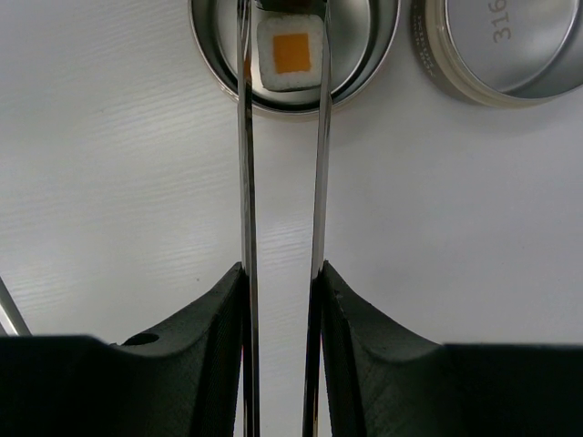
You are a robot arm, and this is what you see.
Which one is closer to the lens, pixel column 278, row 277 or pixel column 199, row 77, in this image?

pixel column 199, row 77

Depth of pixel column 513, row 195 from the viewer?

10.6 inches

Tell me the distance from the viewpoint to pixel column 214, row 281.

11.4 inches

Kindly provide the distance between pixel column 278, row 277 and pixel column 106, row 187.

5.8 inches

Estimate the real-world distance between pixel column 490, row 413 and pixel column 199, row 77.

9.9 inches

